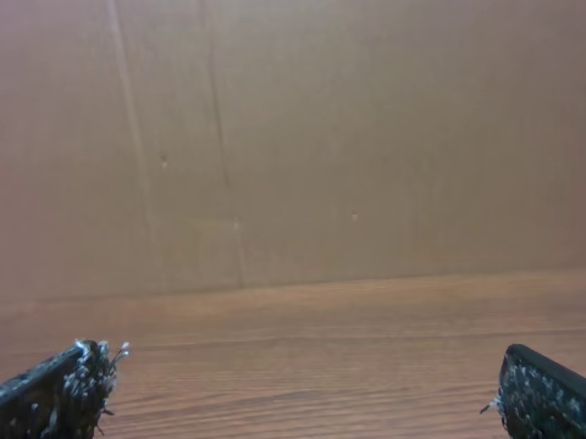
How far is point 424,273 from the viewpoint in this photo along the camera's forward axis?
25.15 inches

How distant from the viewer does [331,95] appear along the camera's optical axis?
57.8 cm

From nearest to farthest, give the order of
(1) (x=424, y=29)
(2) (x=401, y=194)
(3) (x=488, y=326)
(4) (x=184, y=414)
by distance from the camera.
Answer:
1. (4) (x=184, y=414)
2. (3) (x=488, y=326)
3. (1) (x=424, y=29)
4. (2) (x=401, y=194)

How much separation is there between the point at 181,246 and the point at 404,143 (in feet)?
1.31

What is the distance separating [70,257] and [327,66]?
0.54m

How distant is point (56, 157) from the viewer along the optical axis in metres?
0.65

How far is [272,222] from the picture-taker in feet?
2.11

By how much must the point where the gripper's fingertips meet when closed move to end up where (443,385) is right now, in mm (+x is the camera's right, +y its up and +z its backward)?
(150, -135, -300)

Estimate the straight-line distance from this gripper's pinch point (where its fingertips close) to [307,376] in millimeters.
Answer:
370

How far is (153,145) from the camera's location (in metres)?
0.63

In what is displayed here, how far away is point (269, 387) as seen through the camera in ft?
1.41

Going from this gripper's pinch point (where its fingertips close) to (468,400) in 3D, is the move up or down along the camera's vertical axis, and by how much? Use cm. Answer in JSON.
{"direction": "down", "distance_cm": 13.9}

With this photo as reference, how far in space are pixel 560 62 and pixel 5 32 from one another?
811mm

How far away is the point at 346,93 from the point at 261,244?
272 mm

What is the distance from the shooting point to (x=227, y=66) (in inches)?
22.99

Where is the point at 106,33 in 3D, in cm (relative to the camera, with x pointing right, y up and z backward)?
(-27.4, 27.5, -59.0)

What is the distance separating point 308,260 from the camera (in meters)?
0.65

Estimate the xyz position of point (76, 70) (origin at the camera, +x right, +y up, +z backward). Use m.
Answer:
(-0.329, 0.228, -0.610)

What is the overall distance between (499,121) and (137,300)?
64.3cm

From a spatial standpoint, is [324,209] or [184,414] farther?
[324,209]

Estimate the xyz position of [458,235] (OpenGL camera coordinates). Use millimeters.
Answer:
(262, -26, -616)

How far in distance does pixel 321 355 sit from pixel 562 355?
0.863 feet

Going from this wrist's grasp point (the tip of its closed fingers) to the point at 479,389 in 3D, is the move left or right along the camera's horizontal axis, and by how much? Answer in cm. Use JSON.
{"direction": "right", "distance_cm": 18.1}

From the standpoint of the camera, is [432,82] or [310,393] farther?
[432,82]

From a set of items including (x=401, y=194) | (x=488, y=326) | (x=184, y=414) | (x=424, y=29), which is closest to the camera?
(x=184, y=414)

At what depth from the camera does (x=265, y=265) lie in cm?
66.5

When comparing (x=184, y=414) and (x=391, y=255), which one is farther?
(x=391, y=255)
